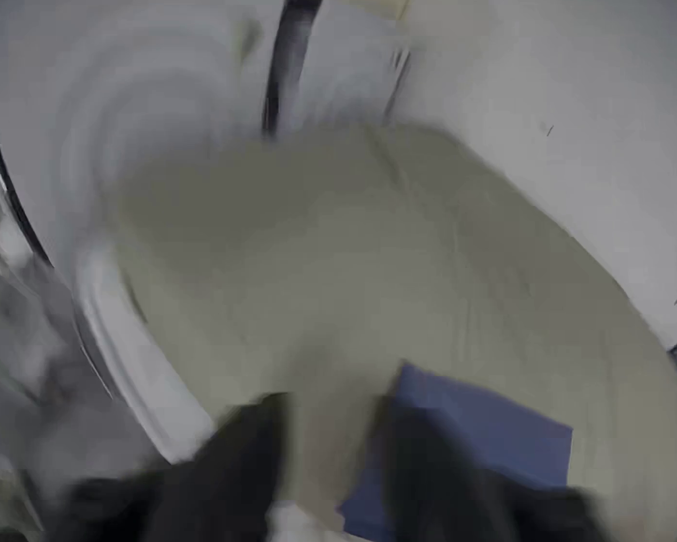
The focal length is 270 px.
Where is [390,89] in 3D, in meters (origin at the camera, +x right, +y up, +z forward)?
(0.200, 0.700, 0.903)

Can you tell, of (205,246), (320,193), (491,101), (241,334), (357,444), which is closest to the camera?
(357,444)

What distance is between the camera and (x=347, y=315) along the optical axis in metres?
0.33

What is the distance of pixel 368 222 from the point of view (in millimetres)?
481

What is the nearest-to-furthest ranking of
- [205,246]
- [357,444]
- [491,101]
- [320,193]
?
[357,444] → [205,246] → [320,193] → [491,101]

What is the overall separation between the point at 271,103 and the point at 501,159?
0.90 meters

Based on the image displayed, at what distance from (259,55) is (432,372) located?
26.04 inches

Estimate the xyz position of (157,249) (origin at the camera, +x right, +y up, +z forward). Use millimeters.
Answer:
(-256, 33, 334)

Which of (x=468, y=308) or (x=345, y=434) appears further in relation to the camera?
(x=468, y=308)

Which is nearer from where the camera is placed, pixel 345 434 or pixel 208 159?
pixel 345 434

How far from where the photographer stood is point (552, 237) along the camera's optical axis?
73.7cm

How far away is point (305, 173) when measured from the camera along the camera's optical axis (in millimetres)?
554

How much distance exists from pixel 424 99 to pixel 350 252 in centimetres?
102.3

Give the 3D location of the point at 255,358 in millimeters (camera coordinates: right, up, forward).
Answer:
(-87, -91, 269)

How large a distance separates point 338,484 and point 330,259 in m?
0.29

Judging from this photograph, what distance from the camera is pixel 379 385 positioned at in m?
0.28

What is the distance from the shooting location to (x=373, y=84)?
81.2 cm

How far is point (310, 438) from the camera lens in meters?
0.23

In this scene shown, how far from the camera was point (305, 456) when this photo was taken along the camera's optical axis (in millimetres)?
216

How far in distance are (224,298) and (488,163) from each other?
113.0 centimetres

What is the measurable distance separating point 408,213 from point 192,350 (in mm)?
457

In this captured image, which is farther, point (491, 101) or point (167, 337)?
point (491, 101)

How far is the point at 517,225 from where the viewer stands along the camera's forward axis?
27.28 inches
